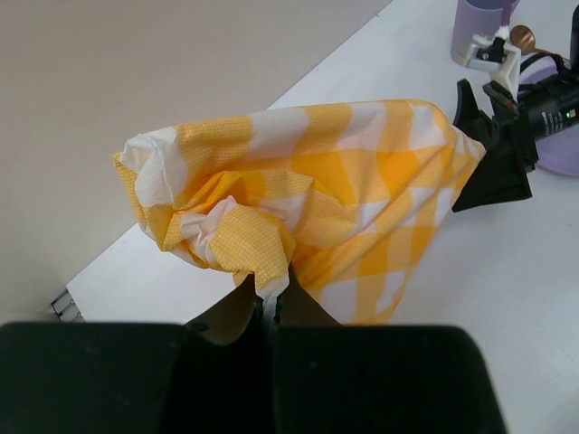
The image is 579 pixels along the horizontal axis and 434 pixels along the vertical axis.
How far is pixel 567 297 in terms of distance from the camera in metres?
0.486

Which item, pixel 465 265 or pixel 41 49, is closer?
pixel 41 49

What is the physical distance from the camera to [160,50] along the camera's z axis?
442 millimetres

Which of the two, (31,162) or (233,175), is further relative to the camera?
(31,162)

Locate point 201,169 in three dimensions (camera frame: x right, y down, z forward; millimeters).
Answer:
(-30, -17, 121)

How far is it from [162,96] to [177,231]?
0.433 meters

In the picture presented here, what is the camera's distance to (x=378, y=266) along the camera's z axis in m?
0.172

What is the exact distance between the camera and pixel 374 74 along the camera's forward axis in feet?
2.154

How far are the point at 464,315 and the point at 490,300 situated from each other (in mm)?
43

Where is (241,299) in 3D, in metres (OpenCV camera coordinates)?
(-0.013, 0.021, 0.095)

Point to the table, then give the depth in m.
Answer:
[507, 271], 0.510 m

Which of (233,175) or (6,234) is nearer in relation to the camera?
(233,175)

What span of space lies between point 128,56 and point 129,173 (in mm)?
371

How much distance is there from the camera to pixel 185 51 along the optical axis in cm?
46.7

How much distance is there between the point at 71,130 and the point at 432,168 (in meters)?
0.442

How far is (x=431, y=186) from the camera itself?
0.550 feet

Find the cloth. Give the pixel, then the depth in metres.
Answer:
(362, 199), 0.156 metres

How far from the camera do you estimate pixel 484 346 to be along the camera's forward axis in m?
0.487

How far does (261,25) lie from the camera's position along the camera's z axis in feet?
1.721
